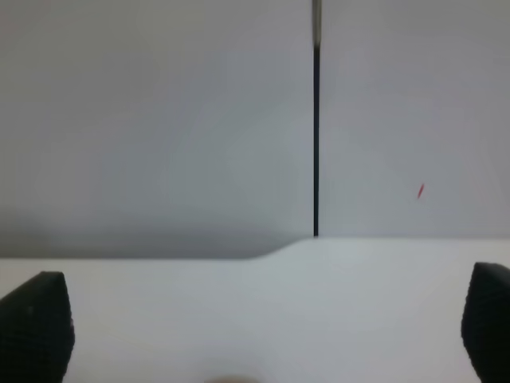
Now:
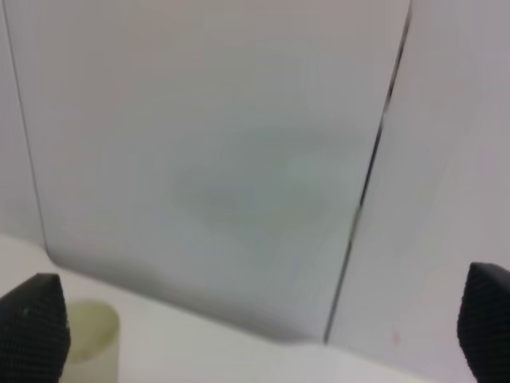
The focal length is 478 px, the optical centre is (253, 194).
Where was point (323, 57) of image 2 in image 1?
out of view
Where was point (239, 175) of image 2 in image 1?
out of view
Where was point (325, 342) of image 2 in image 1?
[315, 234]
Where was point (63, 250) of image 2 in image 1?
out of view
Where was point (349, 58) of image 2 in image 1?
out of view
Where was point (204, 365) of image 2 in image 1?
[145, 327]
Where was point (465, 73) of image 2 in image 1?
out of view
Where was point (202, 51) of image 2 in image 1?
out of view
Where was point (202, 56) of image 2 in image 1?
out of view
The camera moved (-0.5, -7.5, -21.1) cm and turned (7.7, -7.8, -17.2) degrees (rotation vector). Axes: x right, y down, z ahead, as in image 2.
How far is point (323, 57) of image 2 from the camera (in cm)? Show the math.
Same point in image 1: out of view, so can't triangulate
Estimated depth ≈ 39.8 cm
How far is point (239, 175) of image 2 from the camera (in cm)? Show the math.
Same point in image 1: out of view, so can't triangulate
Estimated depth ≈ 48.9 cm
